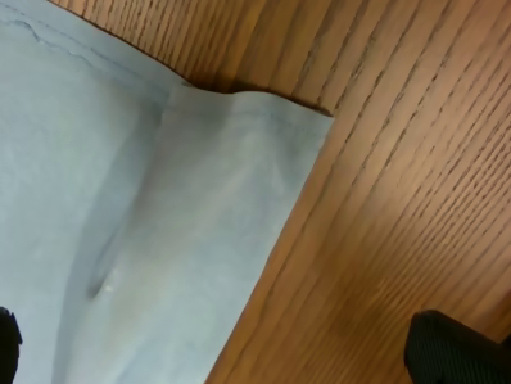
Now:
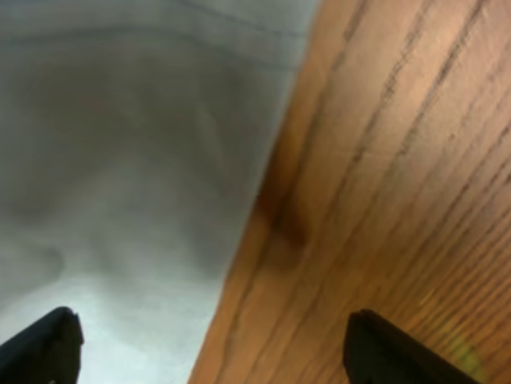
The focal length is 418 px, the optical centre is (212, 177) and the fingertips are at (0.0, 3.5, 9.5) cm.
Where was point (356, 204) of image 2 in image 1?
[345, 222]
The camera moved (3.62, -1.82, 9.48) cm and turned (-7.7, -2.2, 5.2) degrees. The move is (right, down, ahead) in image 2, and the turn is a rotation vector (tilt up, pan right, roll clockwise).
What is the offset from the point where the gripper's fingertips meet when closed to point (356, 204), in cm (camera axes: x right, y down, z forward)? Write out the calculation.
In image 1: (345, 222)
Lens distortion: small
Corrected for the turn = (345, 222) rotated by (7.7, 2.2, -5.2) degrees = (363, 153)
Shift in y = 153 - 204 = -51 px
Pixels from centre = 153 - 177 = -24 px
Depth = (focal length × move down - pixels from centre × move ahead) / shift = (418 × (-1.82) - (-24) × 9.48) / (-51) = (-760.76 - (-227.52)) / (-51) = -533.24 / (-51) = 10.5 cm
Right of the camera = (x - centre x) × depth / focal length = (356 - 212) × 10.5 / 418 = 3.6 cm
Down from the camera = (y - centre y) × depth / focal length = (204 - 177) × 10.5 / 418 = 0.7 cm
Offset = (right, down, depth) - fingertips = (3.6, 0.7, 10.5) - (0.0, 3.5, 9.5) = (3.6, -2.8, 1.0) cm
Between the fingers? no
